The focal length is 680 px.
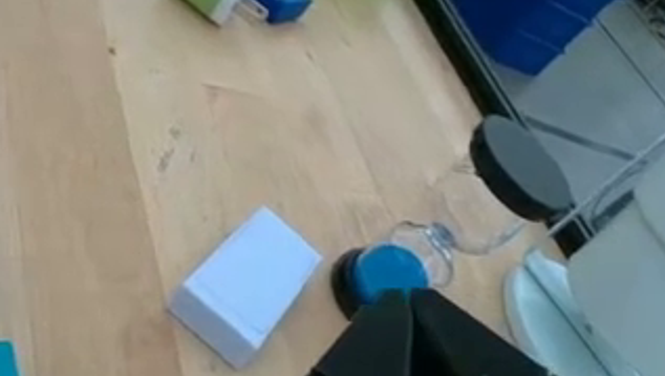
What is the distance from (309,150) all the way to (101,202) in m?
0.129

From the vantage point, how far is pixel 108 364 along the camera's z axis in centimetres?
21.6

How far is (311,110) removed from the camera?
0.384 metres

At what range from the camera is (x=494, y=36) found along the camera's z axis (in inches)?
121.14

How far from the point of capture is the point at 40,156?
251 mm

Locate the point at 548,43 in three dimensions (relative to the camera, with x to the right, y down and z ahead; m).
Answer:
(0.992, -0.662, 3.120)

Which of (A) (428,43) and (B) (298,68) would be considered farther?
(A) (428,43)

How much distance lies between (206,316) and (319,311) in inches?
2.53

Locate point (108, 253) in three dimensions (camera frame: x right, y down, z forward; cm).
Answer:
(-8.0, 2.3, 24.2)

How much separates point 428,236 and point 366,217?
0.072m

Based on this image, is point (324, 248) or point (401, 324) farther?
point (324, 248)

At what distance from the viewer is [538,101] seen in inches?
123.11

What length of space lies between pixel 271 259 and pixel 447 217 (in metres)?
0.071

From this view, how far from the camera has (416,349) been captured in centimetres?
8.6

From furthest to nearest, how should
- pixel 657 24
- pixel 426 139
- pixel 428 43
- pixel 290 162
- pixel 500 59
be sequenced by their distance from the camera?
pixel 657 24
pixel 500 59
pixel 428 43
pixel 426 139
pixel 290 162

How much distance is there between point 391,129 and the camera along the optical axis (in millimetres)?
424

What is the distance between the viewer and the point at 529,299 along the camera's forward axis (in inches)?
14.68

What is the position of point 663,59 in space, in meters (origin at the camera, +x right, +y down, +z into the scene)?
(2.580, -0.993, 5.262)

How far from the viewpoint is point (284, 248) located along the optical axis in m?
0.274

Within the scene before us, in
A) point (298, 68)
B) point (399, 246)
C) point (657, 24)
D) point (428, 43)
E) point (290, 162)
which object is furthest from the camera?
point (657, 24)

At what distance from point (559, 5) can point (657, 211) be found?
9.411ft

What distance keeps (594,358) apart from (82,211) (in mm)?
273

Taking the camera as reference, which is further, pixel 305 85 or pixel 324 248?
pixel 305 85
